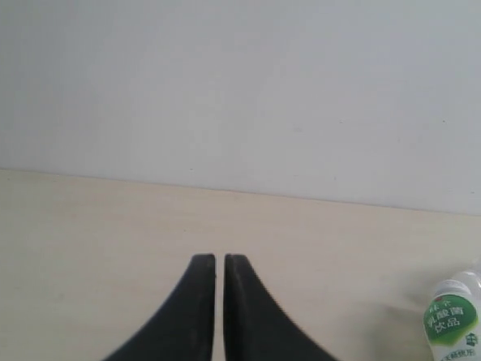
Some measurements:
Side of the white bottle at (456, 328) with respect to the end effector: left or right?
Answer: right
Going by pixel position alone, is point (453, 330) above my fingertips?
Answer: no
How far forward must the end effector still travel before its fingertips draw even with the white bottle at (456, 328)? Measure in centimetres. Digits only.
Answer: 19.0
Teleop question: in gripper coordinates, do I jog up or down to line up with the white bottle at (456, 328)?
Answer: down
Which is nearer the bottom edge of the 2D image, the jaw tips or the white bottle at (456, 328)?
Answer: the white bottle at (456, 328)
